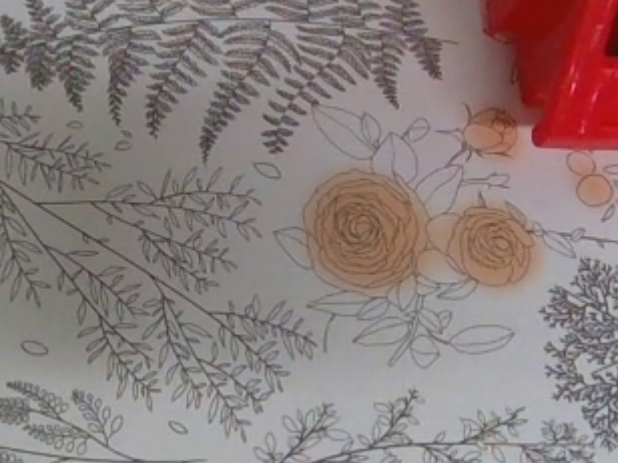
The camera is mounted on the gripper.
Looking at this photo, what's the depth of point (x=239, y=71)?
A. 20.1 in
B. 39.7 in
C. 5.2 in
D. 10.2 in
D. 10.2 in
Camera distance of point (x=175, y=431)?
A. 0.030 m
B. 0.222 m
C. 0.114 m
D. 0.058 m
B. 0.222 m
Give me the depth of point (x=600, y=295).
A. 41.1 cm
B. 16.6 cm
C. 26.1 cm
C. 26.1 cm
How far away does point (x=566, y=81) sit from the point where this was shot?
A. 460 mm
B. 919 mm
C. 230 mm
C. 230 mm
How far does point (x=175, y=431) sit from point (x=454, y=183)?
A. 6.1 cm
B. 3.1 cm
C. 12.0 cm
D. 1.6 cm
C. 12.0 cm
